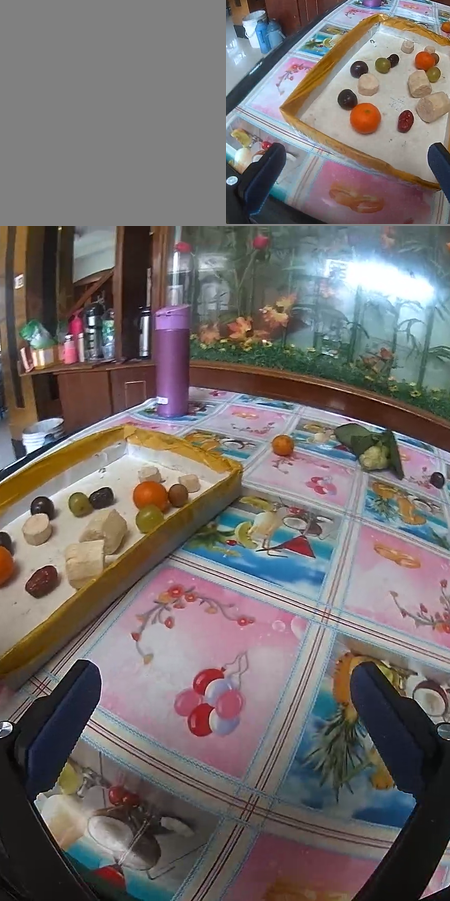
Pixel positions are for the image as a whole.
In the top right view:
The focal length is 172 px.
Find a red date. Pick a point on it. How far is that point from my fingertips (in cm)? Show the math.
Where the fingertips would meet: pixel (355, 139), depth ≈ 13.1 cm
Red date: pixel (405, 121), depth ≈ 19.7 cm
Ahead = object depth - fingertip depth = 19.7 - 13.1 = 6.6 cm
Right of the fingertips ≈ 5.9 cm
Down from the fingertips ≈ -0.3 cm
Distance = sqrt(ahead^2 + right^2 + down^2) = sqrt(6.6^2 + 5.9^2 + (-0.3)^2) = 8.9 cm
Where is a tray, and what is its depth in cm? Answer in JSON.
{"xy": [314, 80], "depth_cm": 21.6}
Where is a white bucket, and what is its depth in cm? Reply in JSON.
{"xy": [253, 25], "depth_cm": 144.3}
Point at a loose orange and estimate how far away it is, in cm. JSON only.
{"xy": [446, 27], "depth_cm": 40.1}
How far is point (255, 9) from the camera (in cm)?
163.0
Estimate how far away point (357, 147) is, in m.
0.187
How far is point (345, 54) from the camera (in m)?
0.273
